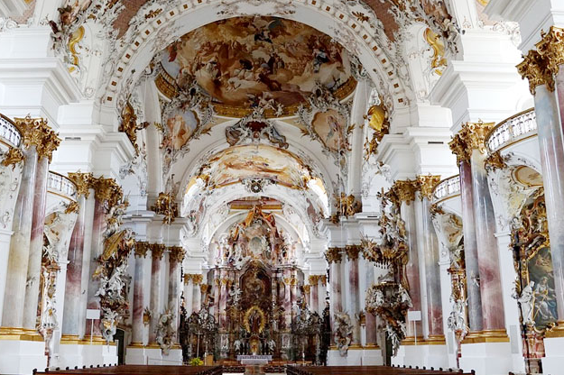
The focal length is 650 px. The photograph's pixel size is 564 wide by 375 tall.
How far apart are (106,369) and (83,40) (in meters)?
8.56

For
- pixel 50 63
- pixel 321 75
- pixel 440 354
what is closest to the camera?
pixel 50 63

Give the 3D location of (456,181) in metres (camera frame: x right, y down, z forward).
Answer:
(4.25, -0.15, 15.91)

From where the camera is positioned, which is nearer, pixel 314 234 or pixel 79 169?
pixel 79 169

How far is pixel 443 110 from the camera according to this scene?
17.9m

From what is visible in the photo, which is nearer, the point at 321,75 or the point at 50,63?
the point at 50,63

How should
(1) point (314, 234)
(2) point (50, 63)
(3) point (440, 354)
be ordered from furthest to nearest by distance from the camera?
1. (1) point (314, 234)
2. (3) point (440, 354)
3. (2) point (50, 63)

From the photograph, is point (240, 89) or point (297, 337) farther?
point (297, 337)

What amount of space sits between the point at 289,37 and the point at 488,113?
11343 mm

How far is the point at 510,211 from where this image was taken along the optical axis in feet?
44.3

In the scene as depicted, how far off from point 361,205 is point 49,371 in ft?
57.4

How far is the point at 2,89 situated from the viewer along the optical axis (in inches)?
568

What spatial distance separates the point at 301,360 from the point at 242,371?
8286 millimetres

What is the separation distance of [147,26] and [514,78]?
1051 centimetres

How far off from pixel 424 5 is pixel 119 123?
965cm

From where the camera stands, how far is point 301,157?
31.0 metres

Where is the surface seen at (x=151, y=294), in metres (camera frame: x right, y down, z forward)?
(-5.48, 4.45, 27.36)

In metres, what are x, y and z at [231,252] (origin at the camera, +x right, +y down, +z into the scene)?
(-3.76, 4.83, 48.53)

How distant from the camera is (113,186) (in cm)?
1795

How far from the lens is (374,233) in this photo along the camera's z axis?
2798 centimetres

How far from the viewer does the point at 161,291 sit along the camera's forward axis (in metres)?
27.9

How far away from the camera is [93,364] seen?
676 inches

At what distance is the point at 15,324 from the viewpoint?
42.5 ft
